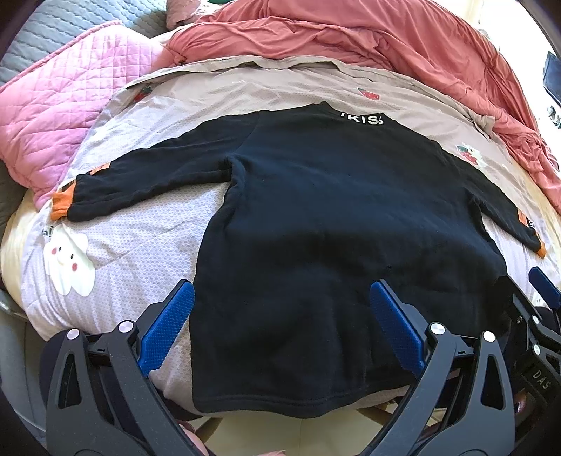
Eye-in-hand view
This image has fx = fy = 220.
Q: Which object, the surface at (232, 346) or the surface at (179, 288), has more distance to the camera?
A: the surface at (232, 346)
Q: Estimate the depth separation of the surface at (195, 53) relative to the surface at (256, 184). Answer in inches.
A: 9.9 inches
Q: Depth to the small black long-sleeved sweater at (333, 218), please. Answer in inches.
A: 8.6 inches
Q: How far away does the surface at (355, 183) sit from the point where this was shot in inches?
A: 10.3 inches
